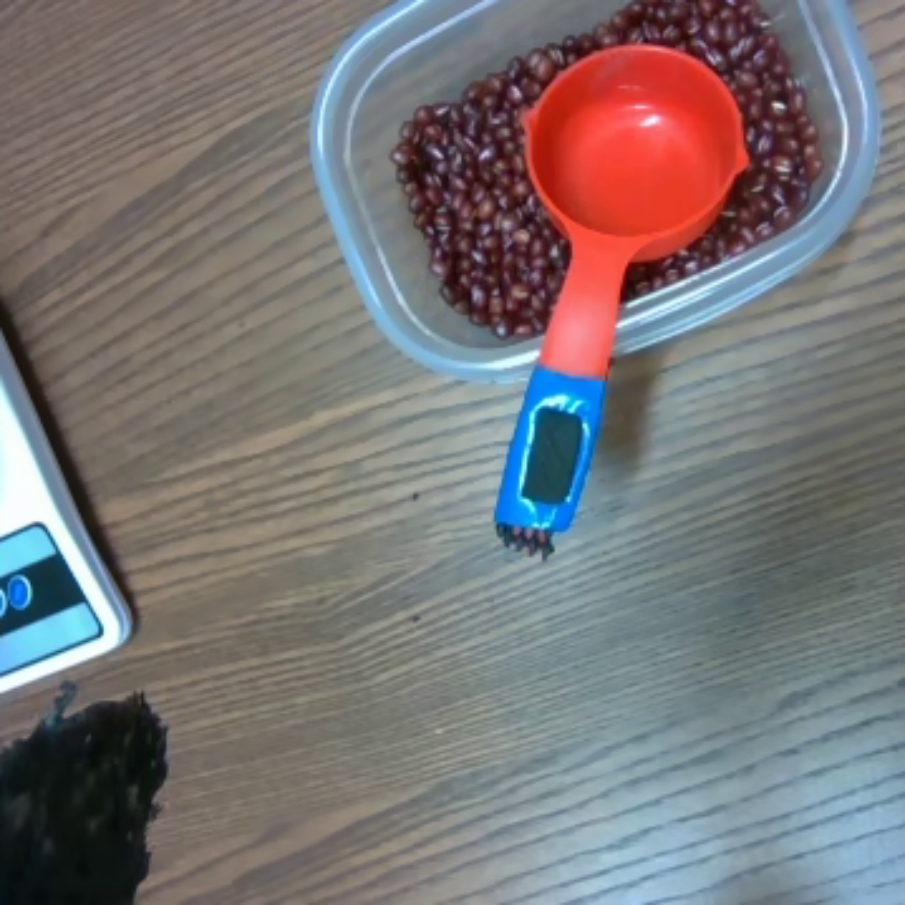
The lateral offset of the scoop from the gripper fingertips is 0.8 in to the right.
Measured sideways from the fingers, the position of the bowl seen at (437, 39) is 1.6 in to the left.
In the pointing direction, the distance still to close between the jaws and the bowl seen at (437, 39) is 8.2 in.
